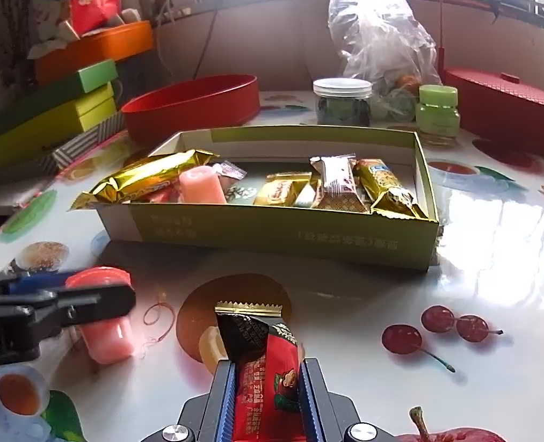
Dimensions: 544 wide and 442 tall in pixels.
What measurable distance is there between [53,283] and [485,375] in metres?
0.250

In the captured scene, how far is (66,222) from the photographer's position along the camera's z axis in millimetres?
301

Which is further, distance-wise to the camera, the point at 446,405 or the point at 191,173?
the point at 191,173

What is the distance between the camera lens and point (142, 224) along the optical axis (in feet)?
0.769

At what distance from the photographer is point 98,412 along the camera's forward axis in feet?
0.432

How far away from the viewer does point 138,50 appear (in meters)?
0.639

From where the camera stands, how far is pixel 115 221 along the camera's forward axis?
24.1 centimetres

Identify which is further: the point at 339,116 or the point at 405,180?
the point at 339,116

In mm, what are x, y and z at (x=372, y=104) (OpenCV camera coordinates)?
(136, -164, 423)

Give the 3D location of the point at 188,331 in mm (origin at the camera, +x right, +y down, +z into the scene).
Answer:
(-47, 60, 171)

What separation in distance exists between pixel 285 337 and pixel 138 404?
0.088 metres

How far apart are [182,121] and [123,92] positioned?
1.215 feet

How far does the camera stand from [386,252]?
0.189 meters

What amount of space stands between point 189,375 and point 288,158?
235mm

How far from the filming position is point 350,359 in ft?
0.479

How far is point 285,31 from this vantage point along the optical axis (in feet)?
2.010

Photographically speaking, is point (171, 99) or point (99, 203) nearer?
point (99, 203)
